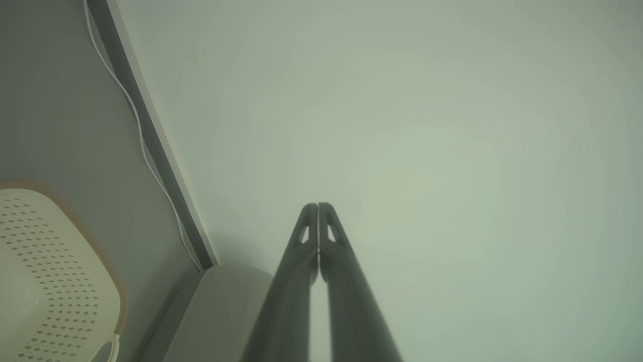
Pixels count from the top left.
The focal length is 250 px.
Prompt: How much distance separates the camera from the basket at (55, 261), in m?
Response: About 0.364 m.

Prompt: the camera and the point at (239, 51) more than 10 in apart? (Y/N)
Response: Y.

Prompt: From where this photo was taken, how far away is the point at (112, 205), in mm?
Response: About 564 mm.

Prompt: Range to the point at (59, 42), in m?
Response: About 0.449 m.

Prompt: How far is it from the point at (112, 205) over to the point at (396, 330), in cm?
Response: About 114.5 cm.

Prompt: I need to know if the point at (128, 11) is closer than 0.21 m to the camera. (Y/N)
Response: N.

